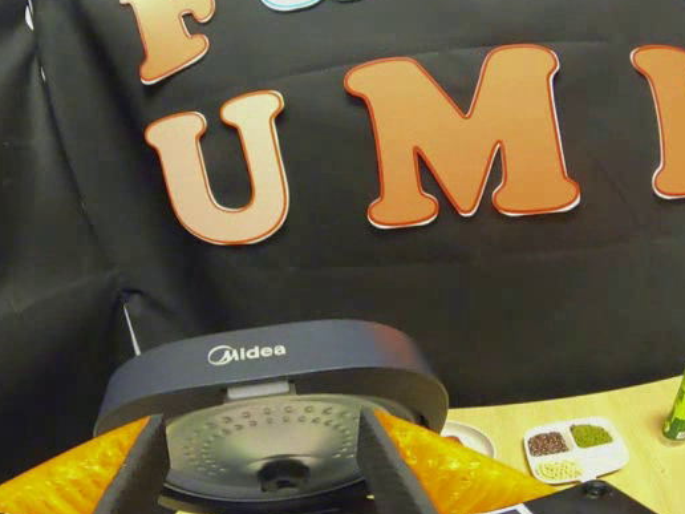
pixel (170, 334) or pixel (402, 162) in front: pixel (402, 162)
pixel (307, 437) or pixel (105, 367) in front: pixel (307, 437)
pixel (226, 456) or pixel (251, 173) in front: pixel (226, 456)
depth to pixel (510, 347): 71.1 centimeters
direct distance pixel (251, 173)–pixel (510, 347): 60.0 centimeters
